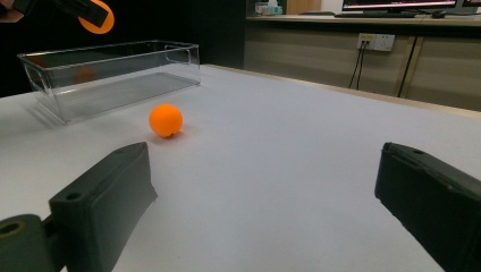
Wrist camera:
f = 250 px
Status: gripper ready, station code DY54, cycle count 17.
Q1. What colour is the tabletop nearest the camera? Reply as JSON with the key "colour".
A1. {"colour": "white"}

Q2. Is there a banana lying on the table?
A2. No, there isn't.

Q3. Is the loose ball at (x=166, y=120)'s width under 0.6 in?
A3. no

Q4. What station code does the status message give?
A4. The station code is DY54.

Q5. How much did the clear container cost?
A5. Can't tell from the photo.

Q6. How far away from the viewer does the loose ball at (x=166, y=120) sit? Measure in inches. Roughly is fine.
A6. 11 in

